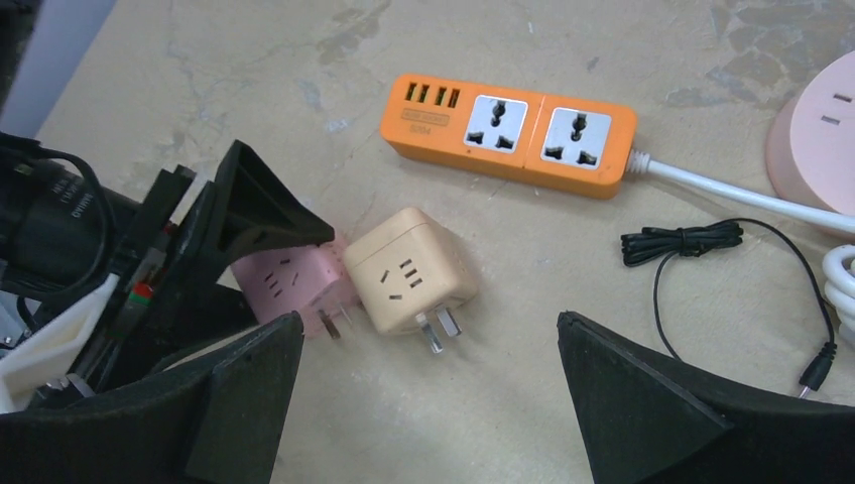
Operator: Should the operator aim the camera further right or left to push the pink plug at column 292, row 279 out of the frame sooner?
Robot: Right
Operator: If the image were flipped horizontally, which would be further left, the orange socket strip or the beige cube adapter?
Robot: The orange socket strip
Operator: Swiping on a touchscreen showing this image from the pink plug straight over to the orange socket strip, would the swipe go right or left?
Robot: Right
